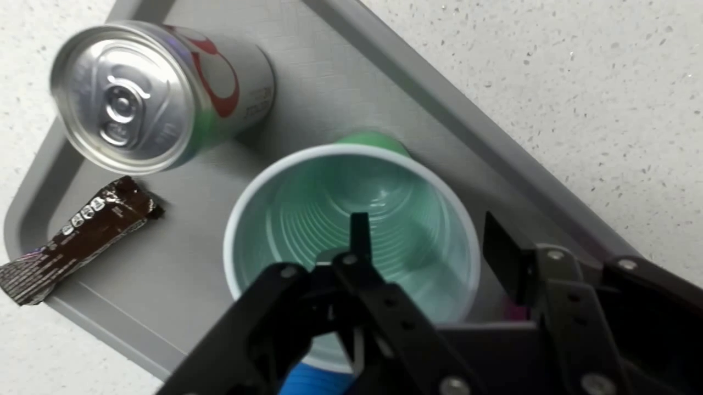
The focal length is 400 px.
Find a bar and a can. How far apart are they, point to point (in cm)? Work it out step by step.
Bar: pixel (83, 236), depth: about 25.9 cm
Can: pixel (171, 99), depth: about 14.3 cm
Offset across the image: about 12.5 cm
Depth offset = 25.9 - 14.3 = 11.6 cm
Distance = sqrt(offset across the image^2 + depth offset^2) = sqrt(12.5^2 + 11.6^2) = 17.1 cm
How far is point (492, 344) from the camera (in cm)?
9.1
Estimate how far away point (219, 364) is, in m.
0.085
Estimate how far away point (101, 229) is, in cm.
26.0
